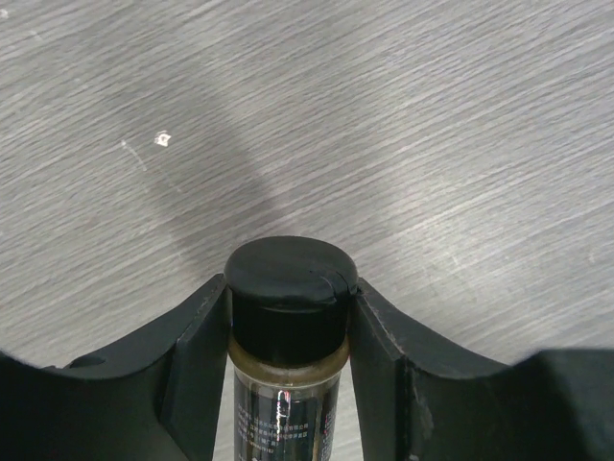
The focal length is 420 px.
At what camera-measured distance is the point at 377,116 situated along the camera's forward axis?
0.21 metres

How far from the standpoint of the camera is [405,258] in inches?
8.65

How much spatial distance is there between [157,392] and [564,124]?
22.7cm

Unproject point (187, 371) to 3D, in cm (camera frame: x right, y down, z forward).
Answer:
(-2.5, 2.9, 8.5)

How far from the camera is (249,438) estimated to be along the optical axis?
13.4cm

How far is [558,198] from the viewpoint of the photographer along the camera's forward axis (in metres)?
0.22

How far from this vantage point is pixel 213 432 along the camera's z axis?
0.11m

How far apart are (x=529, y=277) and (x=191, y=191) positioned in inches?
7.22

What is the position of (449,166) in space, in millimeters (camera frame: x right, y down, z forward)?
(73, -32, 214)

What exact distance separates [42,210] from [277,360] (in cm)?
16.7

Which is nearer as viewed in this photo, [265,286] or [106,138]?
[265,286]

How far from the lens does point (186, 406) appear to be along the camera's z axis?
0.276 ft

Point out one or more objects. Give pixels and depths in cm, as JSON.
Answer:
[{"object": "small dark bottle", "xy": [289, 288], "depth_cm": 11.6}]

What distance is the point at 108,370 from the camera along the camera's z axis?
0.07 metres

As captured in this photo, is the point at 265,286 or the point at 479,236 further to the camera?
the point at 479,236

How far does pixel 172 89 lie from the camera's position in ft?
0.68

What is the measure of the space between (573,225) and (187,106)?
208 mm

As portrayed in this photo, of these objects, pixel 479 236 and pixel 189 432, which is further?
pixel 479 236
